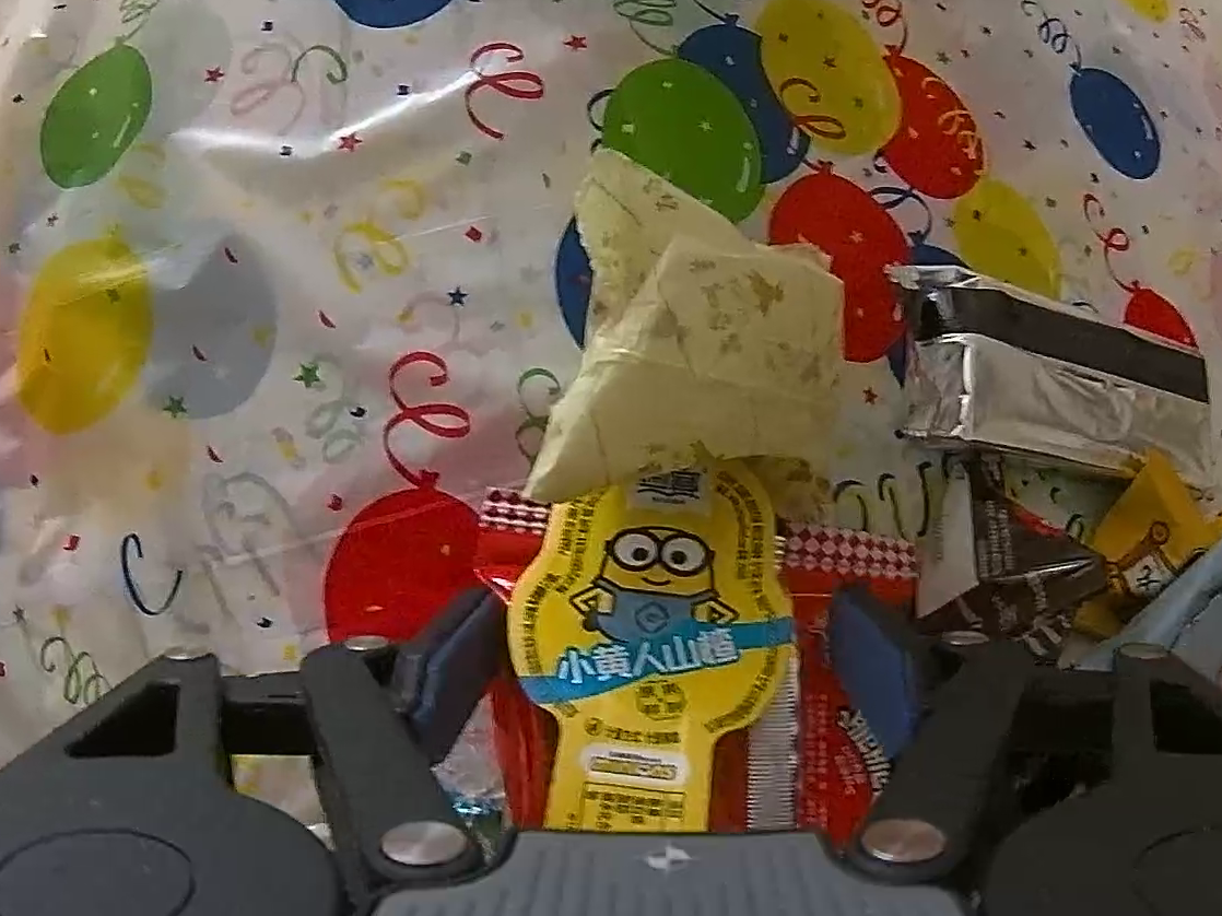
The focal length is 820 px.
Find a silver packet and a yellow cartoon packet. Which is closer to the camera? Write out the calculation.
Silver packet: at (1011, 371), depth ≈ 19.4 cm
Yellow cartoon packet: at (653, 632), depth ≈ 14.2 cm
Depths: 14.2 < 19.4
Closer: yellow cartoon packet
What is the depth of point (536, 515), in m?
0.17
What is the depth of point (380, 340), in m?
0.18
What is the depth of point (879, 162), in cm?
22.3
